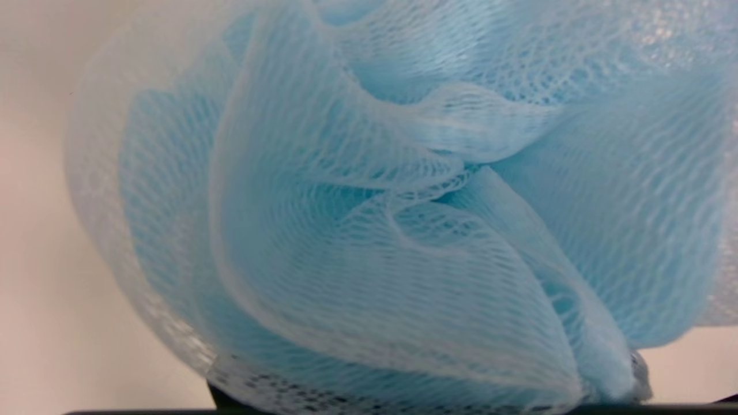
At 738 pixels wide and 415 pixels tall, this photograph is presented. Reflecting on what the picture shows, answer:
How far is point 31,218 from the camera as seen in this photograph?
0.19 metres

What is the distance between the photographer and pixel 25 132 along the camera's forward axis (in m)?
0.17

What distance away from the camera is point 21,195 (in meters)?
0.18

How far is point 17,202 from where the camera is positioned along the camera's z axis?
18.7cm

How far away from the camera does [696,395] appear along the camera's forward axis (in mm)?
206
